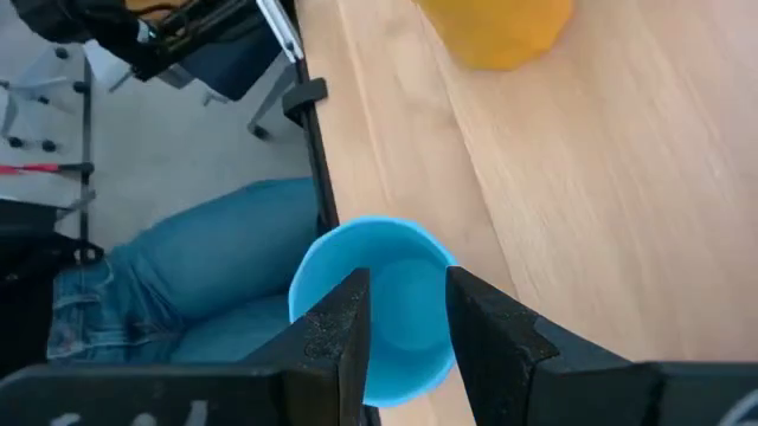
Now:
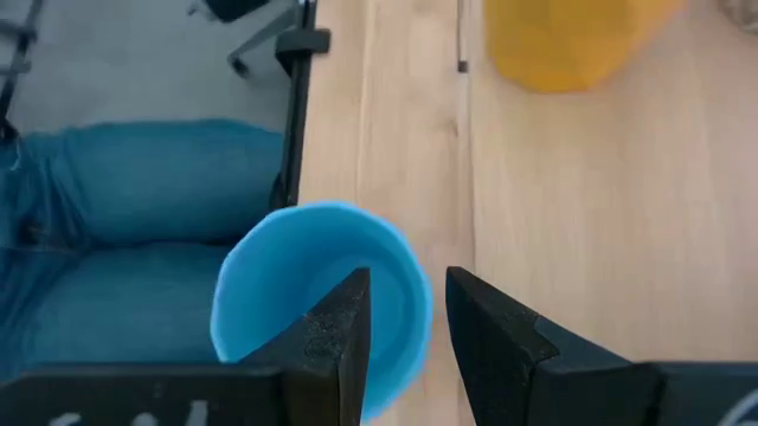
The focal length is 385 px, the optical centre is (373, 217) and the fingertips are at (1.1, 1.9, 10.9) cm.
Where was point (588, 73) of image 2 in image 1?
[538, 39]
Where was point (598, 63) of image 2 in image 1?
[543, 29]
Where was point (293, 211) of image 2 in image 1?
[332, 234]
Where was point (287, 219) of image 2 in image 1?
[329, 242]
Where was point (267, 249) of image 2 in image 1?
[320, 272]
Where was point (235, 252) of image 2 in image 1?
[295, 283]
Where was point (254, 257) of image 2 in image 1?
[312, 283]
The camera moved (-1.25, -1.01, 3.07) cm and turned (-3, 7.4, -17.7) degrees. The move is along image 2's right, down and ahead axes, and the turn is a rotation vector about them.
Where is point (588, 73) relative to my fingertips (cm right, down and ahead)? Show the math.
In image 1: (538, 39)
Lens distortion: small
Corrected for the turn = (538, 39) rotated by (3, -7.4, 17.7) degrees = (532, 74)
Shift in x = 532 - 588 = -56 px
Pixels from centre = 532 - 373 = 159 px
Depth = (focal length * move right - pixels from centre * move ahead) / shift = (385 * (-1.25) - 159 * 3.07) / (-56) = (-481.25 - 488.13) / (-56) = -969.38 / (-56) = 17.3 cm
Right of the camera = (x - centre x) * depth / focal length = (588 - 373) * 17.3 / 385 = 9.7 cm
Down from the camera = (y - centre y) * depth / focal length = (73 - 217) * 17.3 / 385 = -6.5 cm
From the fingertips = (right, down, depth) - fingertips = (9.7, -6.5, 17.3) - (1.1, 1.9, 10.9) = (8.6, -8.4, 6.4) cm
Would closing now pinch that exact spot? no
